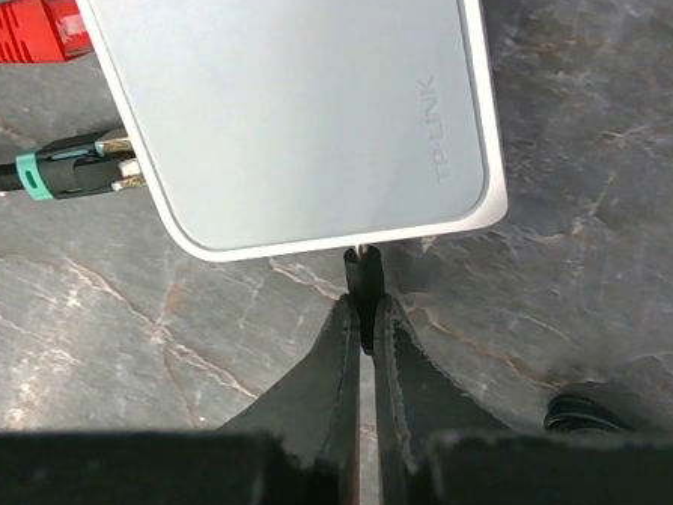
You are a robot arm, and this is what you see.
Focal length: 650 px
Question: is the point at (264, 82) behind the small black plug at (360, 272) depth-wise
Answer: nope

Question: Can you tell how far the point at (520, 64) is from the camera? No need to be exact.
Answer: 13 cm

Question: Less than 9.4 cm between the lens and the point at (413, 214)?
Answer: nope

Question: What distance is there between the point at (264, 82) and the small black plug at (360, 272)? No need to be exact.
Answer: 5 cm

